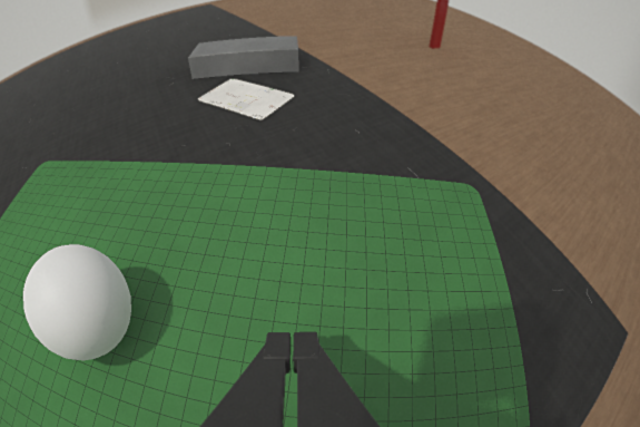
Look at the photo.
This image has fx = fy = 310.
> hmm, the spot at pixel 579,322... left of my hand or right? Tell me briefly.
Right, judging by the image.
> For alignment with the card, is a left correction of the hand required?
Yes
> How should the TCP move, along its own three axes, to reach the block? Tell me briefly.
5.6cm to the left, 19.6cm up and 22.7cm forward in the hand's frame.
